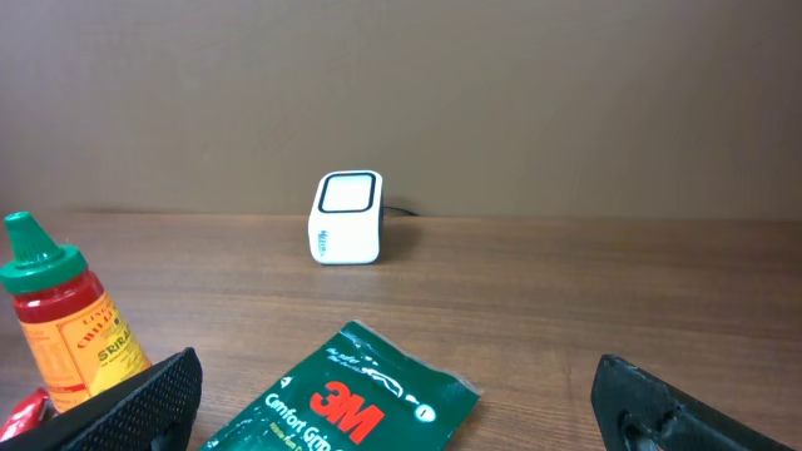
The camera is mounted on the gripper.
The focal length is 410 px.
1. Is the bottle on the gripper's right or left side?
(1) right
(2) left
2
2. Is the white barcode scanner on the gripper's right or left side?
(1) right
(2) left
2
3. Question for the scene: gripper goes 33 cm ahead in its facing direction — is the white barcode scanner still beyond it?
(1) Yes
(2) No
1
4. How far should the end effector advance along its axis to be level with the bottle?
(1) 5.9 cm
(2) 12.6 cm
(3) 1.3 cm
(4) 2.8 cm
2
